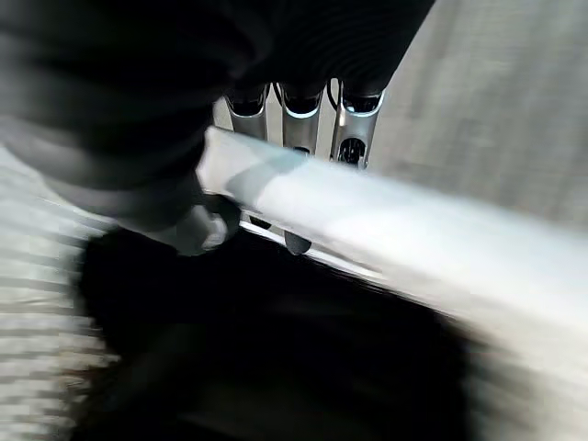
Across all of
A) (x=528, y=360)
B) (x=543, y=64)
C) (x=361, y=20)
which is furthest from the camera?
(x=543, y=64)

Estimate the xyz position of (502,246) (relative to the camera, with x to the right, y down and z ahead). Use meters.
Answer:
(0.055, 0.003, 0.072)

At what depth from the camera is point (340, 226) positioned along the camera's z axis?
0.282 ft

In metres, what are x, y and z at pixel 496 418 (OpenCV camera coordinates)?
(0.110, 0.094, 0.147)

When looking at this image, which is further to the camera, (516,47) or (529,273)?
(516,47)

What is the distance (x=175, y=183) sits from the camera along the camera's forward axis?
0.065 metres

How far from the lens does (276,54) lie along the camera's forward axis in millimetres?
75

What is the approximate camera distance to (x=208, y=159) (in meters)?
0.104

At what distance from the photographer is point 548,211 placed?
517mm

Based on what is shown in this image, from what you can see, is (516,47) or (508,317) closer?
(508,317)

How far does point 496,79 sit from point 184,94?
741mm

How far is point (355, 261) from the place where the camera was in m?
0.091

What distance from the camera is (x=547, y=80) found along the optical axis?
508mm

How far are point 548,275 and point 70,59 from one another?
105mm

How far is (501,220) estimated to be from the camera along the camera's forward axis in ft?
0.244

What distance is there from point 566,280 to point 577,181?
606mm

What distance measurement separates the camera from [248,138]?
0.335 feet

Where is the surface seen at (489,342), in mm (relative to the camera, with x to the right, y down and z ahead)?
(83, 43, 115)

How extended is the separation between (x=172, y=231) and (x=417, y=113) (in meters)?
0.790

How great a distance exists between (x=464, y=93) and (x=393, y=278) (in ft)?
2.362

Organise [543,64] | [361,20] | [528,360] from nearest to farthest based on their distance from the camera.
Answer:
[361,20] → [528,360] → [543,64]

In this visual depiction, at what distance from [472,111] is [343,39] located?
0.701m

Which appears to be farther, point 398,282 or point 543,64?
point 543,64
